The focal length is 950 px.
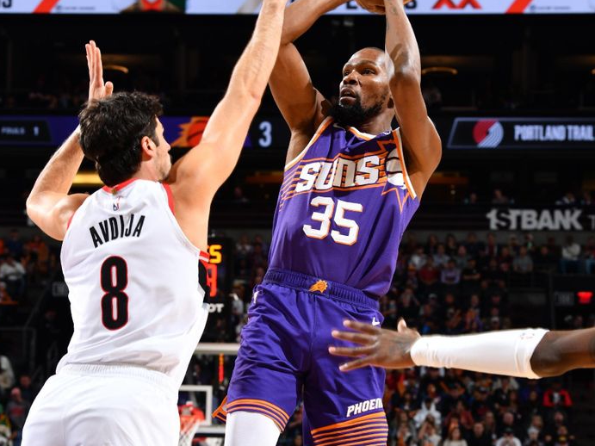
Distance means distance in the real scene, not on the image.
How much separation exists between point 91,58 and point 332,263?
166 cm

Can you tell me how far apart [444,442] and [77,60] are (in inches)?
813

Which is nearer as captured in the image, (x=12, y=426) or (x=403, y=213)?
(x=403, y=213)

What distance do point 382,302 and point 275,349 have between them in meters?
15.0

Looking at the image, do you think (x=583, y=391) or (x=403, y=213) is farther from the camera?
(x=583, y=391)

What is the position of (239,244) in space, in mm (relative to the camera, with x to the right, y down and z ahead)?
(-1357, 516, 22452)

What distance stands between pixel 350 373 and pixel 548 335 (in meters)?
1.55

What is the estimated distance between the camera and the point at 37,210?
13.8ft

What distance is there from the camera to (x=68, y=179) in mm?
4470

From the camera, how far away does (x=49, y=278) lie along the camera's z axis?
2203 cm

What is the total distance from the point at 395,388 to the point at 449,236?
5.95 metres

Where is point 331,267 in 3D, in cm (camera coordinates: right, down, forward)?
(17, 22, 478)

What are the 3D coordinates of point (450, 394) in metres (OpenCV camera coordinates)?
(2.64, 2.96, 16.51)

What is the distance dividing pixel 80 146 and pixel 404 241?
1860cm

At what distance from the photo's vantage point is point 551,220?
2330 centimetres

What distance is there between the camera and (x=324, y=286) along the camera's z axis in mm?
4757

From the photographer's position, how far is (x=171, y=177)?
3.78 metres

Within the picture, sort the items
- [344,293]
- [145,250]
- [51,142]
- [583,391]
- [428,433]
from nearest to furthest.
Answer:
[145,250] → [344,293] → [428,433] → [583,391] → [51,142]

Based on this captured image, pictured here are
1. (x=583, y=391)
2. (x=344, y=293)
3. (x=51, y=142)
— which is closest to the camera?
(x=344, y=293)

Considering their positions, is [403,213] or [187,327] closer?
[187,327]

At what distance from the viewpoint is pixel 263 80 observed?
408 centimetres

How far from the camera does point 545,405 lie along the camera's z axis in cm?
1691

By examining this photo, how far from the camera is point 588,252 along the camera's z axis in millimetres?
22103
